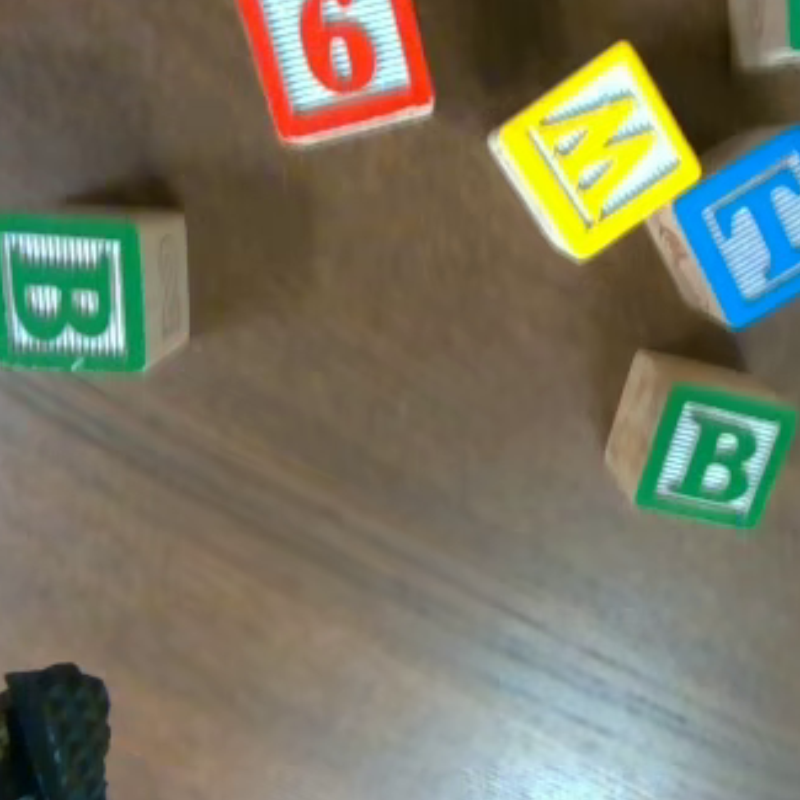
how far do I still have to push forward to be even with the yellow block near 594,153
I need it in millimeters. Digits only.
89

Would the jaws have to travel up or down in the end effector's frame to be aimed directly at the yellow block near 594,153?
up

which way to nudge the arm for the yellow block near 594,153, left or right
right

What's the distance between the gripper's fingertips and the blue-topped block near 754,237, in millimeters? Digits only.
109

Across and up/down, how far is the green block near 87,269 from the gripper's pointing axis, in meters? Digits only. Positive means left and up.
0.078, 0.032

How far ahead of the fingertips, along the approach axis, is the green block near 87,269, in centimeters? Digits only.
7.8

